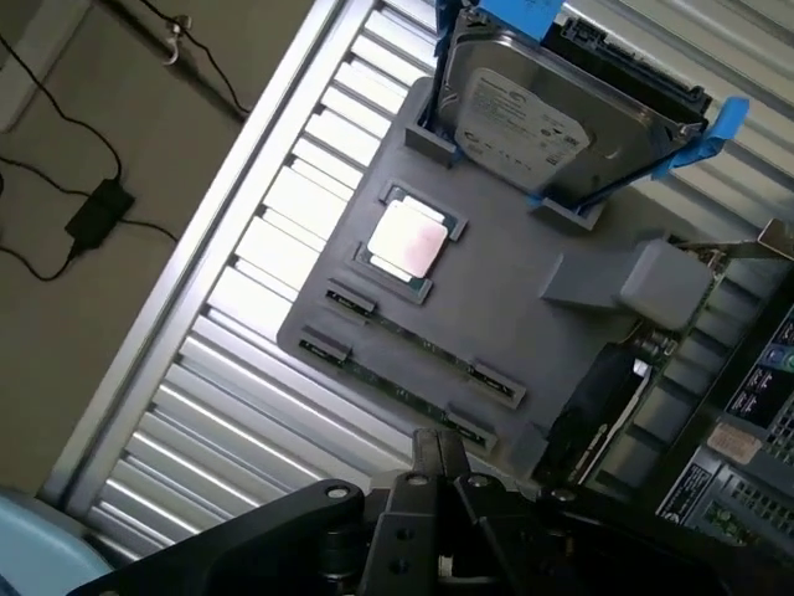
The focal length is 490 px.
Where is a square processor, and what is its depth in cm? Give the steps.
Position in the image: (410, 236)
Endpoints: (393, 266), (424, 207)
Size in pixels = sqrt((424 - 393)**2 + (266 - 207)**2) = 67 px
Actual size ~ 4.3 cm
Depth = focal length * actual size / size in pixels = 490 * 4.3 / 67 = 31.4 cm
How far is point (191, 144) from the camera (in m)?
1.16
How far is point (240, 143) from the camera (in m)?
0.33
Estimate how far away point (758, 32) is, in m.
0.32
